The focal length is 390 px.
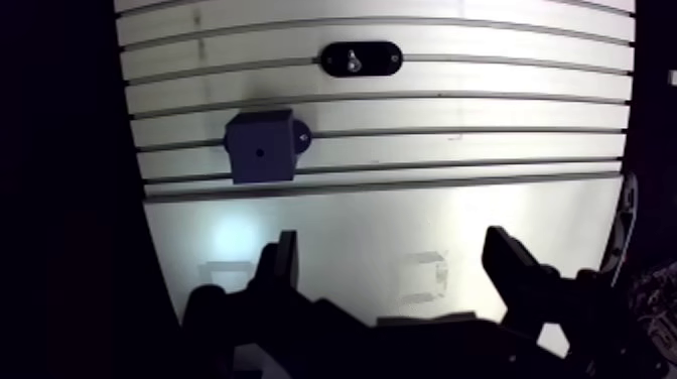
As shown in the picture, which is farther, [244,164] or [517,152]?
[517,152]

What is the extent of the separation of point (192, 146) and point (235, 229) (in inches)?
5.33

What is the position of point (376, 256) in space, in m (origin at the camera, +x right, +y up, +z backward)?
(0.079, -0.095, -0.578)

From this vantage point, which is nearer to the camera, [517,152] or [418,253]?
[517,152]

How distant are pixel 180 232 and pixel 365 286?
29.9cm

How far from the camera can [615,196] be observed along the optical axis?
0.54 m

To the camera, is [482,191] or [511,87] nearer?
[511,87]

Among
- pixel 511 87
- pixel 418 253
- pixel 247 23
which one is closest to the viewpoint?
pixel 247 23

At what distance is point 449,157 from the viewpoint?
20.77 inches

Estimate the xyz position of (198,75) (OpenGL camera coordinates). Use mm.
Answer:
(-168, 159, -484)

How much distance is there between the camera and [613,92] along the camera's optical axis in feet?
1.58

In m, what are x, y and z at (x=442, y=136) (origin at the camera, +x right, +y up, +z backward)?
(0.165, 0.079, -0.516)

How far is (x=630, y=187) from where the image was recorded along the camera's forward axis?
1.744ft

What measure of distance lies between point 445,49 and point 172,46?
36.3 cm

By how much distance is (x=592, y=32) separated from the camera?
1.462ft

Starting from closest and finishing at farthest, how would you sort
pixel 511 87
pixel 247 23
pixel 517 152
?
pixel 247 23, pixel 511 87, pixel 517 152

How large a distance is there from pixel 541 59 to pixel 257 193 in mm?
456

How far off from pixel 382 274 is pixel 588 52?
482 mm

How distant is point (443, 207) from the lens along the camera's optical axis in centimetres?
54.6

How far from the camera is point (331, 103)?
498 millimetres

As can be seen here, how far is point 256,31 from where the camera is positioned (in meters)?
0.46

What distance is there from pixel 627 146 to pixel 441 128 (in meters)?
0.37

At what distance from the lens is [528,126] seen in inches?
20.16
